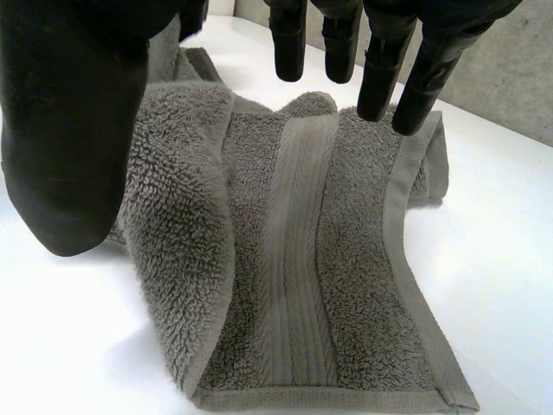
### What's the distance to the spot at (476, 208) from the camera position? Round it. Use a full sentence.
The spot at (476, 208) sits 32 cm from the camera.

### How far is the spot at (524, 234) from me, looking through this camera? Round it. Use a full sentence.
In camera coordinates, the spot at (524, 234) has a depth of 30 cm.

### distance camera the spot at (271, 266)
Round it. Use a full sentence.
The depth at the spot at (271, 266) is 19 cm.

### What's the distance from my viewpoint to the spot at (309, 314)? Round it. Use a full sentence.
Measured from the camera, the spot at (309, 314) is 18 cm away.

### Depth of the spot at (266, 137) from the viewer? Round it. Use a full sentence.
The spot at (266, 137) has a depth from the camera of 24 cm.

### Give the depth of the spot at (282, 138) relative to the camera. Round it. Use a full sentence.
The depth at the spot at (282, 138) is 24 cm.

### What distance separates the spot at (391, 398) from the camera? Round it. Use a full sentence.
The range from the camera to the spot at (391, 398) is 15 cm.

